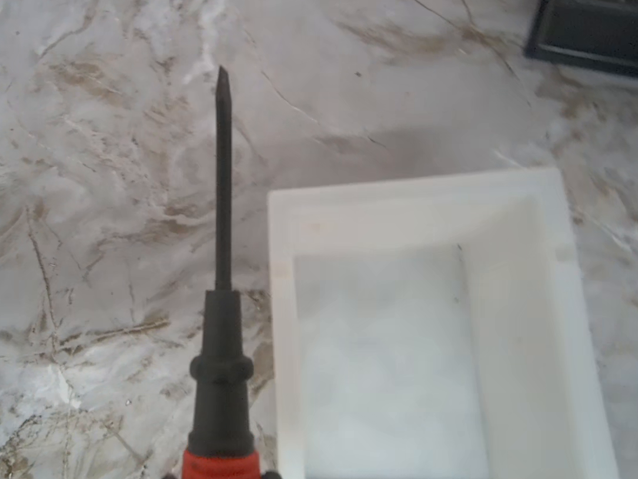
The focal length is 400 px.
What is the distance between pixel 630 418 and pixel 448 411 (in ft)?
0.289

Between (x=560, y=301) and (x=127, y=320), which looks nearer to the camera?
(x=560, y=301)

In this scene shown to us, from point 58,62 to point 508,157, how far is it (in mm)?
327

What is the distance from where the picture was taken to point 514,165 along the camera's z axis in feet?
0.924

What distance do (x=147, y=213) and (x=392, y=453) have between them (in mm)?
206

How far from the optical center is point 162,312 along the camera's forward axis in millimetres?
242

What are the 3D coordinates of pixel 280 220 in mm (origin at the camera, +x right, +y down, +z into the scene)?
(-19, -7, 182)

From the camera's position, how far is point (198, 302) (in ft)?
0.805

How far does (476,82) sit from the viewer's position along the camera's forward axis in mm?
295

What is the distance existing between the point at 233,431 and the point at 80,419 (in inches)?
8.12

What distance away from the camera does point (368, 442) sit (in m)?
0.230

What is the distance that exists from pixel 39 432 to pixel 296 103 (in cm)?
26.9

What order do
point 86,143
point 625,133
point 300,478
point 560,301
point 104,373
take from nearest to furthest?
point 300,478 → point 560,301 → point 104,373 → point 86,143 → point 625,133

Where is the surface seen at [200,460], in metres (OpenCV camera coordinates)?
(-0.025, 0.043, 0.077)

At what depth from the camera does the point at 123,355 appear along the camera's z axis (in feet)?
0.763

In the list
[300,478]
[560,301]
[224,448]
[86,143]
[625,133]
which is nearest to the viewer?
[224,448]

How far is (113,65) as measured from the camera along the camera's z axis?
0.941 ft

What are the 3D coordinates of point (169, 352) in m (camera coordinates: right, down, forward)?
(-0.096, 0.068, 0.236)

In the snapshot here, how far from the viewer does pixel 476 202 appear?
0.195 meters

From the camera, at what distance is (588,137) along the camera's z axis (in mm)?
288

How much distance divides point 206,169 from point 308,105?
81 mm

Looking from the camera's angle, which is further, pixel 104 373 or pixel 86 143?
pixel 86 143

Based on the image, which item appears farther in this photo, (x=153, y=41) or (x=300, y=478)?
(x=153, y=41)
